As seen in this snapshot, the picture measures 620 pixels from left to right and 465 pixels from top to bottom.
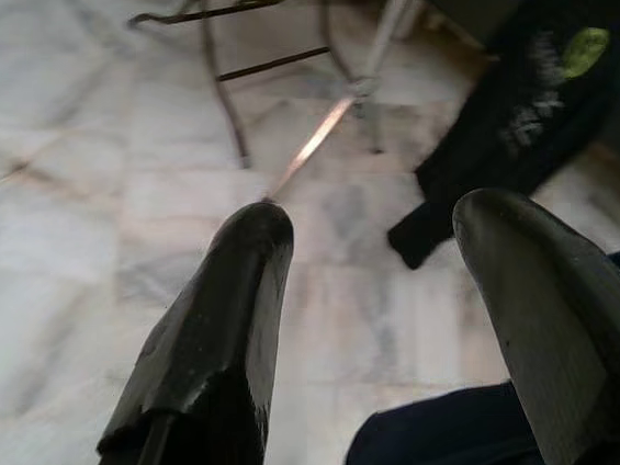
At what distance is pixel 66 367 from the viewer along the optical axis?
0.78 metres

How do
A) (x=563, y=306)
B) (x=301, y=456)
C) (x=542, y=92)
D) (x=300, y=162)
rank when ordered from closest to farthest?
(x=563, y=306)
(x=542, y=92)
(x=301, y=456)
(x=300, y=162)

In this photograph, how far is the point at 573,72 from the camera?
0.64m

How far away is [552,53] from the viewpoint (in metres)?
0.68

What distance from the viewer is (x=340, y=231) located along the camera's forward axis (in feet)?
3.58

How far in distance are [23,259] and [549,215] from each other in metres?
0.98

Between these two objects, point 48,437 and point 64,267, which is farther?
point 64,267

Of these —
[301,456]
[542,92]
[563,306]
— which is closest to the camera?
[563,306]

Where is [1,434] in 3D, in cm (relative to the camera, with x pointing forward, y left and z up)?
(70.5, 49.4, -32.4)

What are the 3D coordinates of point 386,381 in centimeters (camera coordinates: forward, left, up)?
(91.2, -15.8, -30.6)

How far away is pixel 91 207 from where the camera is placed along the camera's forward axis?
3.080 ft

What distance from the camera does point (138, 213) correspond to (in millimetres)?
962

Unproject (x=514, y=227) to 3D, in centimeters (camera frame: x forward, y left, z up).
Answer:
(8.4, -3.9, 0.1)

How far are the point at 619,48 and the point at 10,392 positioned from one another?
1.06 metres

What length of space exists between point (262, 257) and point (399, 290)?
3.293ft

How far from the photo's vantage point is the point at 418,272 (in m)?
1.09

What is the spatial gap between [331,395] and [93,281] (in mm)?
518

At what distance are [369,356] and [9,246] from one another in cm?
75.3

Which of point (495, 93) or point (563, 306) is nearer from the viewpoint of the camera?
point (563, 306)

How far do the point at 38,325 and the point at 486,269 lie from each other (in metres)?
0.91

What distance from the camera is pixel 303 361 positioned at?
2.907 ft

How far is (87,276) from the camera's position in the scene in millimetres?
867

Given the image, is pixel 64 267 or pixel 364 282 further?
pixel 364 282
